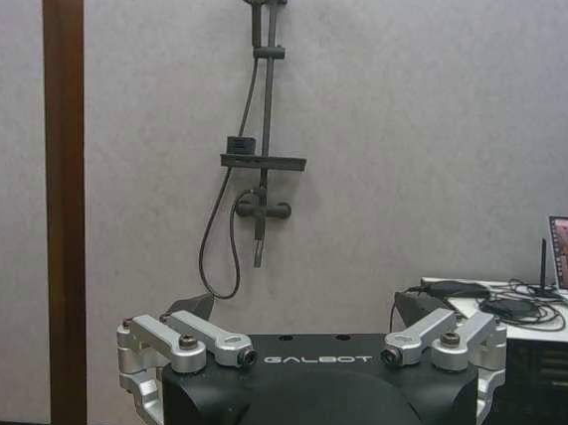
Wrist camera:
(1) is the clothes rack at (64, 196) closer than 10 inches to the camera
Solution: No.
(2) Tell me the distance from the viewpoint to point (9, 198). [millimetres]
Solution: 1424 millimetres.
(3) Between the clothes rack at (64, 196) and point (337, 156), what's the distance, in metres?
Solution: 0.972 metres.
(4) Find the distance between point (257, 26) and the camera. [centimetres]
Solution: 122.7 centimetres.
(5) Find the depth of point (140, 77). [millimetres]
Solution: 1362 millimetres.
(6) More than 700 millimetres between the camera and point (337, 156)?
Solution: Yes.
